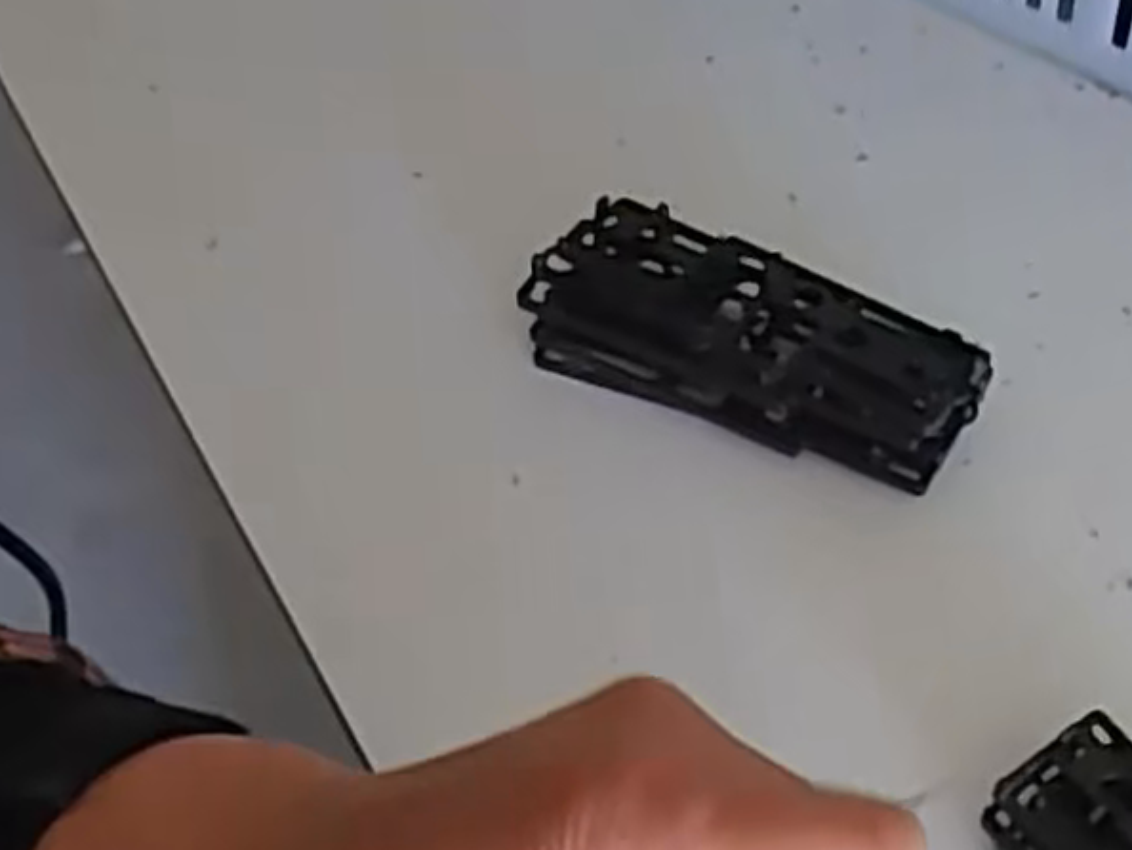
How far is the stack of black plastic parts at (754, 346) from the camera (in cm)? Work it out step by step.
Endpoints: (531, 263), (974, 420)
Physical size ~ 13.2 cm
Size in the image = sqrt((974 - 531)**2 + (420 - 263)**2) = 470 px
Focal length ~ 1420 px
Depth = focal length * physical size / size in the image = 1420 * 13.2 / 470 = 39.9 cm
